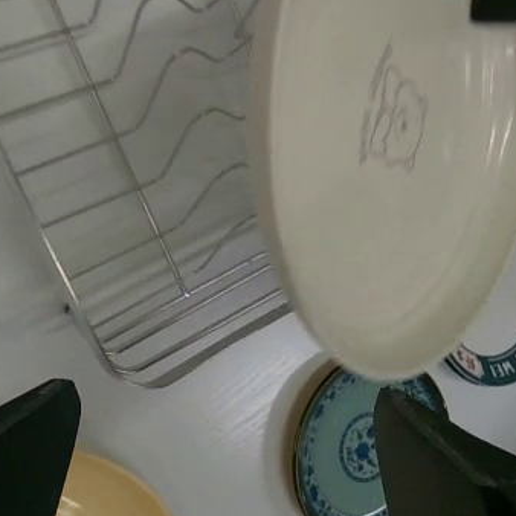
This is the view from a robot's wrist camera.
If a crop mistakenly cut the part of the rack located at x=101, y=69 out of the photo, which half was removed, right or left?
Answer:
Left
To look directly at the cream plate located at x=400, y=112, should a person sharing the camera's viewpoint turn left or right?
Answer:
Right
